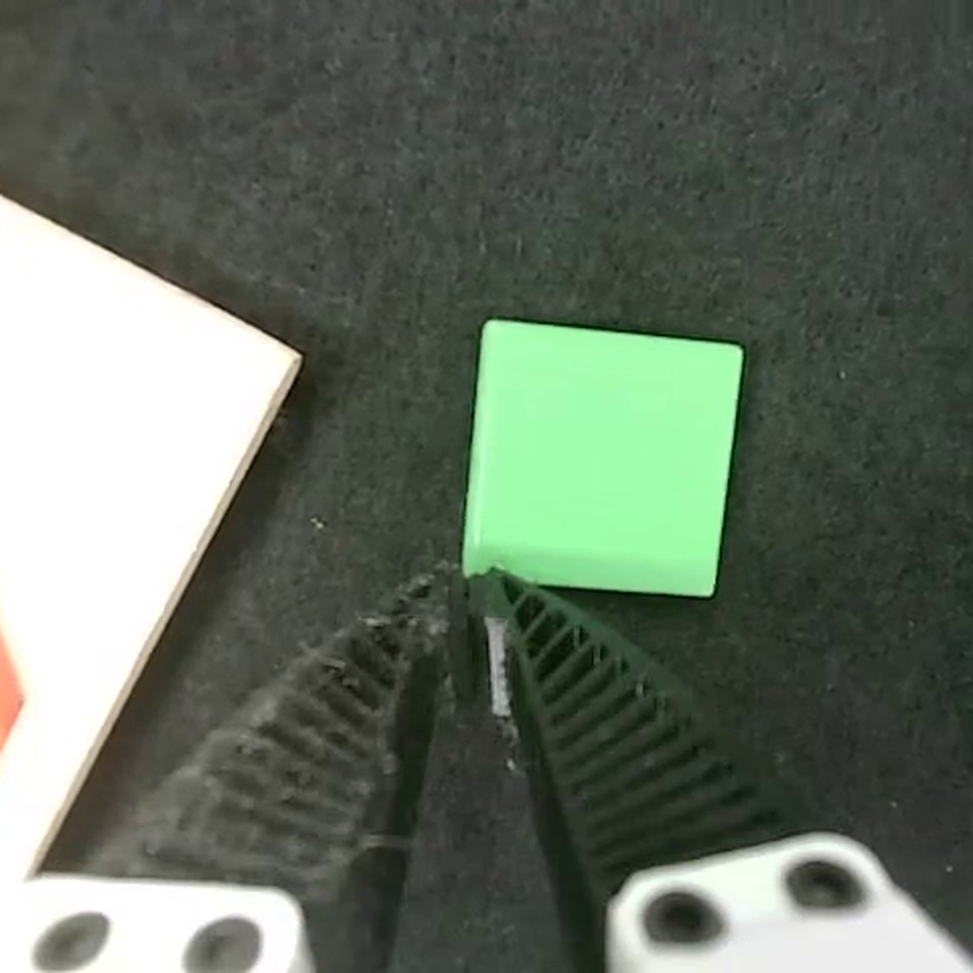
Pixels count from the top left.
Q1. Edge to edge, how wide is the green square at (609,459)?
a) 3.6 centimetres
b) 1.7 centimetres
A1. a

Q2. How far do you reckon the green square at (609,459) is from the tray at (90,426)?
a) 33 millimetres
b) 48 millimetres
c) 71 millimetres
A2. c

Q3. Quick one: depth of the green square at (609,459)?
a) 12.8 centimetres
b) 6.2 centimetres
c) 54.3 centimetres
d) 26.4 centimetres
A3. a

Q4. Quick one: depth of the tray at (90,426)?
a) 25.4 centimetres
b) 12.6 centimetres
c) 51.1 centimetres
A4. b

